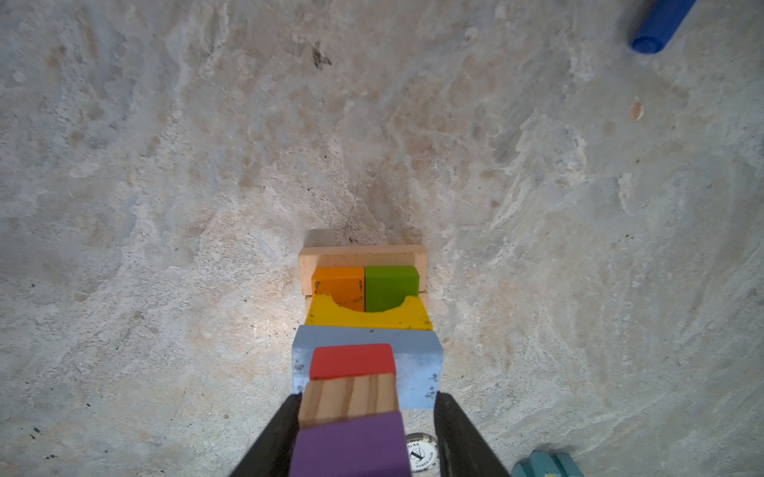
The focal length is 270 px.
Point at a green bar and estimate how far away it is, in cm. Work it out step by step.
Pixel: (391, 282)
Edge pixels: (366, 289), (418, 288)
Span in pixels = √((418 - 366)² + (289 - 288)²) = 52 px
Real span ≈ 2.8 cm
Distance from the camera = focal length × real span / span in pixels = 270 × 2.8 / 52 = 14.5 cm
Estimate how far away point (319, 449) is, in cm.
6.9
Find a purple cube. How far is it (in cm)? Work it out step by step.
Pixel: (354, 448)
Edge pixels: (295, 444), (406, 444)
Span in pixels = 406 - 295 = 111 px
Real span ≈ 2.9 cm
Distance from the camera = focal length × real span / span in pixels = 270 × 2.9 / 111 = 7.1 cm
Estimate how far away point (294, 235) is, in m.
0.165
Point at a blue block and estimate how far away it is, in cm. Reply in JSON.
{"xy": [418, 350], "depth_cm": 10.8}
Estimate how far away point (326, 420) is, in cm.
7.6
